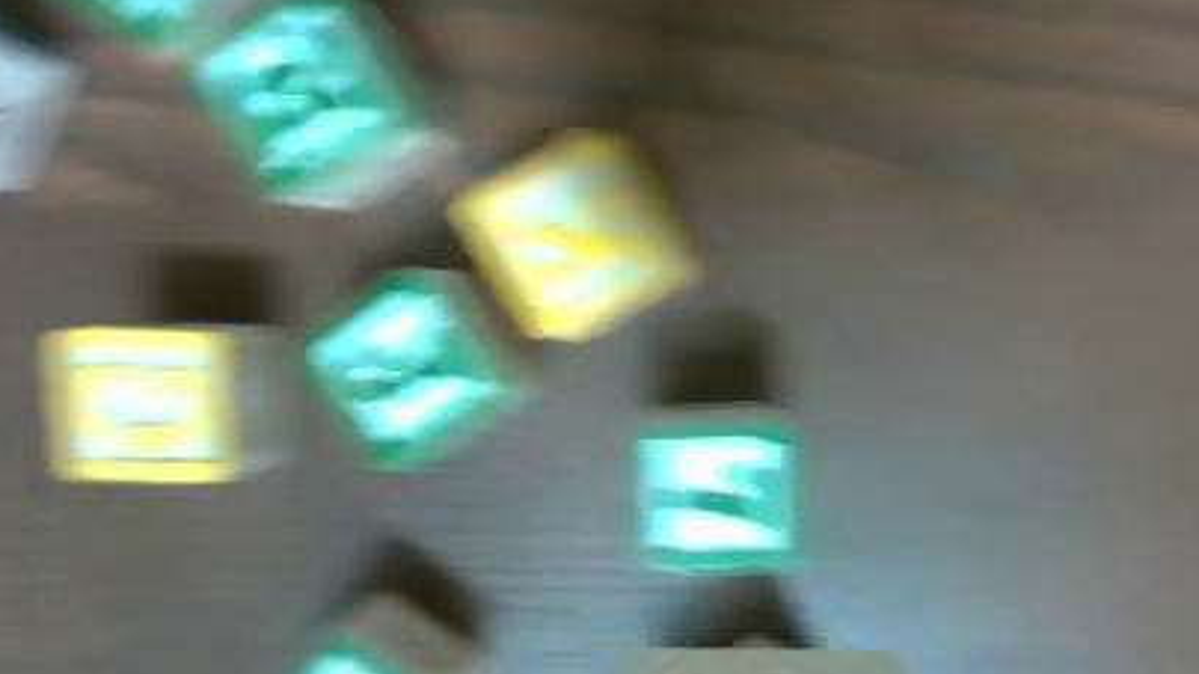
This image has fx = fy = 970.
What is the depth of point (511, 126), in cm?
20.6
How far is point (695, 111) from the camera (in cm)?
20.5
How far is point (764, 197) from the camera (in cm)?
20.9
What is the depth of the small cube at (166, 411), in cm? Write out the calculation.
Real span: about 3.0 cm
Opposite edges: (166, 328), (166, 482)
Apparent span = 482 - 328 = 154 px
Depth = focal length * real span / apparent span = 970 * 3.0 / 154 = 18.9 cm
